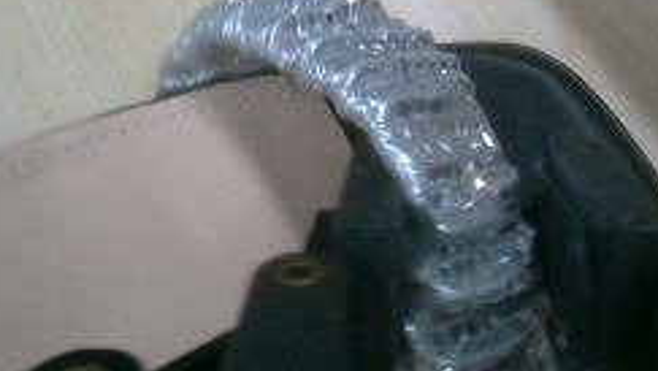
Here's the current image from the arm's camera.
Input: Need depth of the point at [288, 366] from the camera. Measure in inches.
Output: About 2.2 in.
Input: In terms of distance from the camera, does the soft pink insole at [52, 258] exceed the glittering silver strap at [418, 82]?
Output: Yes.
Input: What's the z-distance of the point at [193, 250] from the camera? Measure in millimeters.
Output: About 111 mm.
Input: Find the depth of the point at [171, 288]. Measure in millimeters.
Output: About 108 mm.
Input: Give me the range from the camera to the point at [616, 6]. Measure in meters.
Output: About 0.145 m.
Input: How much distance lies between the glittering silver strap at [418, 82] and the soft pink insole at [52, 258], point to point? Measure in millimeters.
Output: About 70 mm.
